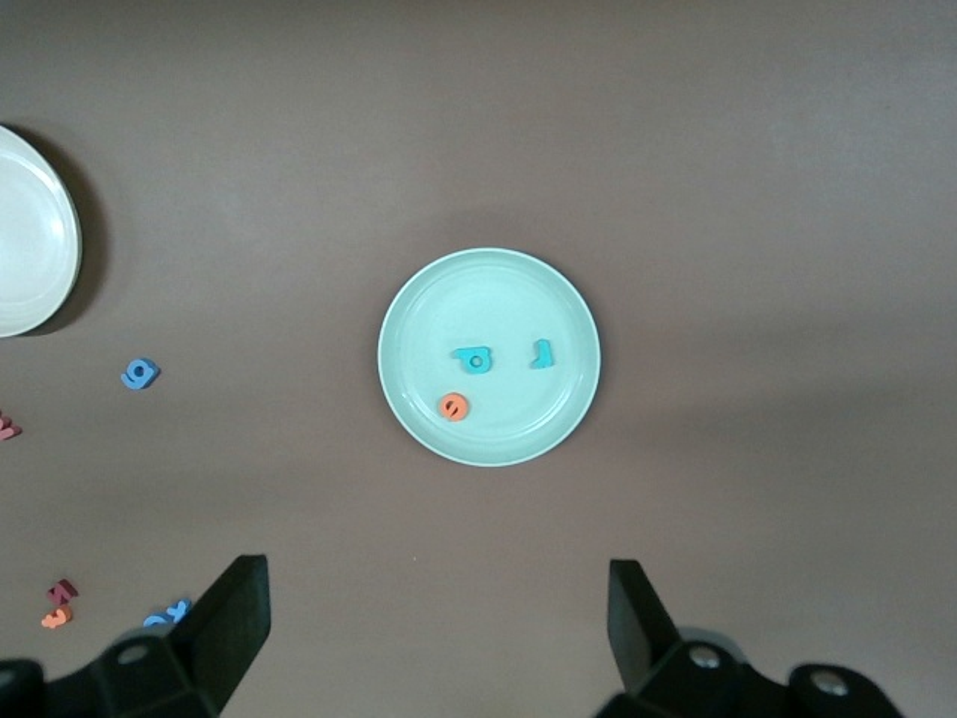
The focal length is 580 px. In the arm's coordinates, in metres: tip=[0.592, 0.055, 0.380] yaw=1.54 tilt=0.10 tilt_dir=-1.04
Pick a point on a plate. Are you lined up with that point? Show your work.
Plate: pixel (489, 352)
Spot straight below the gripper: (502, 355)
Gap right in the picture ≈ -0.011 m
Gap up in the picture ≈ 0.004 m
Picture right, in the arm's axes = (cos(yaw), sin(yaw)) = (cos(1.54), sin(1.54)) = (0.031, 1.000)
Picture up, in the arm's axes = (-sin(yaw), cos(yaw)) = (-1.000, 0.031)
Move = gap right × picture right + gap up × picture up = -0.011 × (0.031, 1.000) + 0.004 × (-1.000, 0.031) = (-0.004, -0.011) m
Target = tip + move = (0.592, 0.055) + (-0.004, -0.011) = (0.588, 0.044) m
Distance to move = √((-0.004)² + (-0.011)²) = 0.012 m
Lined up (within 0.02 m)? 0.012 < 0.02, so yes
